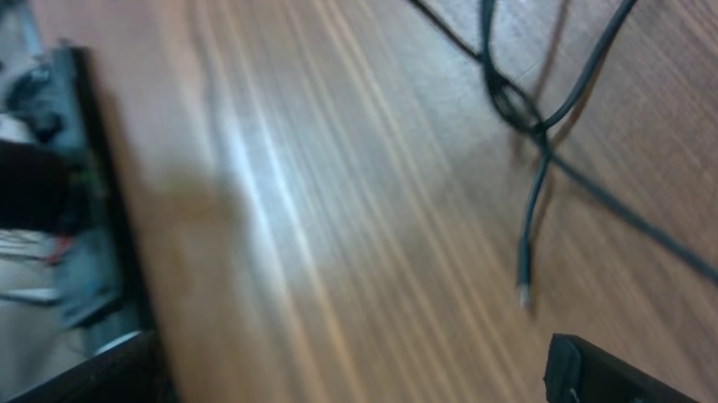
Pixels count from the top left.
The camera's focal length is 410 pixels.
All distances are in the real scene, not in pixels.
What is the Euclidean distance between point 202,296 and point 380,34? Round it.
21 cm

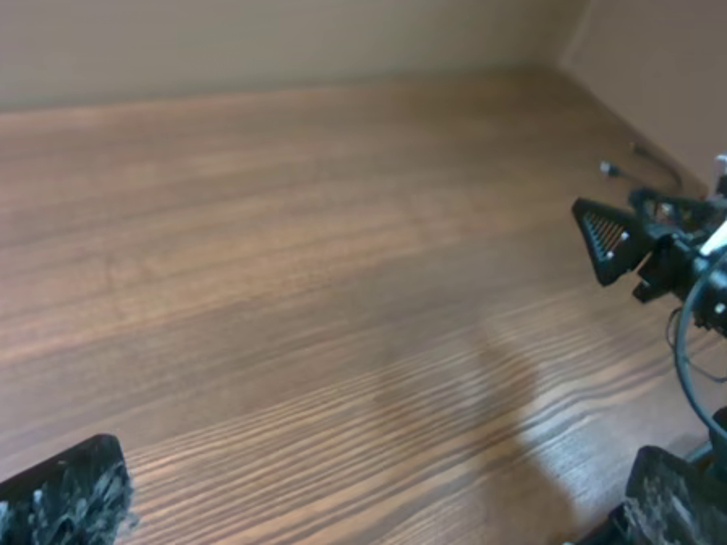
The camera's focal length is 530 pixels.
What is the Euclidean distance between point 343,190 and point 202,526? Round it.
44 cm

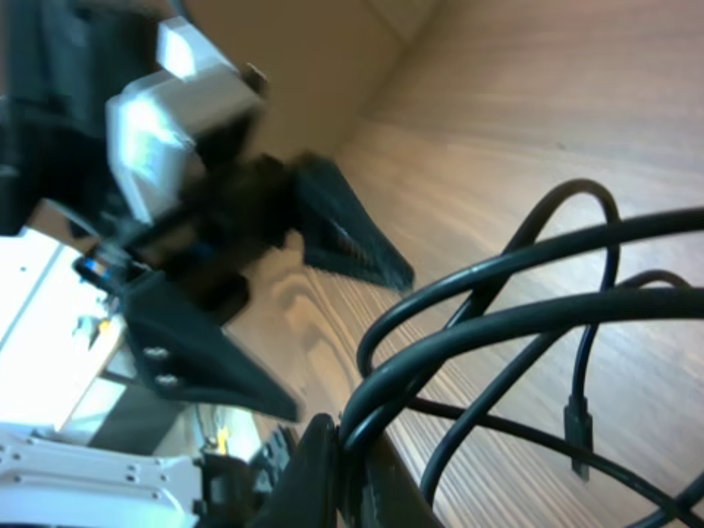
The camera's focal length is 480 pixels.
What is the Euclidean distance between point 225,34 and point 116,276? Round it.
74 cm

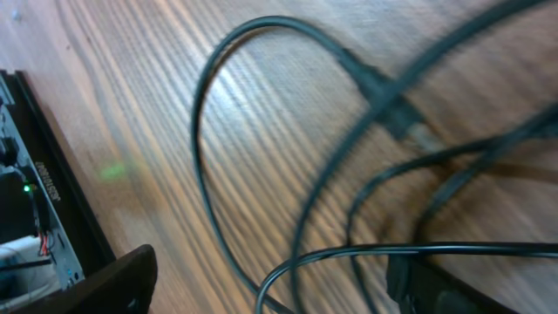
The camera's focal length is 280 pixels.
What is the Euclidean distance between point 319,99 and point 323,250? Round it.
7 cm

